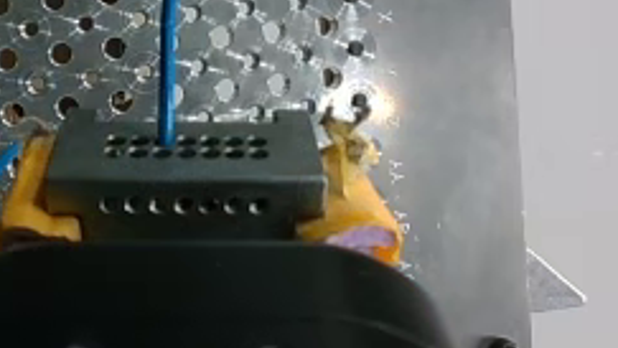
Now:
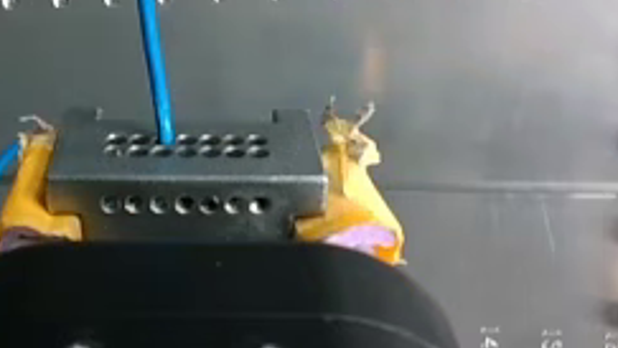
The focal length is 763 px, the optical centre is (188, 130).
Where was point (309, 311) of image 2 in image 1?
on the gripper
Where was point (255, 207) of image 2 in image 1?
moved
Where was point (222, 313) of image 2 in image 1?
on the gripper
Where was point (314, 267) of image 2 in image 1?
on the gripper
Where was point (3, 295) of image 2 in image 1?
on the gripper
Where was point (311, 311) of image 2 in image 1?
on the gripper
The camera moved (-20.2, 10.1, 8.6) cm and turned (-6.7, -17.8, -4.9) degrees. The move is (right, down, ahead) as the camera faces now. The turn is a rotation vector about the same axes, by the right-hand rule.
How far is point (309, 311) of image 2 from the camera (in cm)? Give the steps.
Match in image 1: it moves with the camera, so can't triangulate
Depth by eye ~ 8.1 cm
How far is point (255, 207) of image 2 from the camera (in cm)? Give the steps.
Match in image 1: it moved, so can't triangulate
Depth by eye ~ 12.0 cm
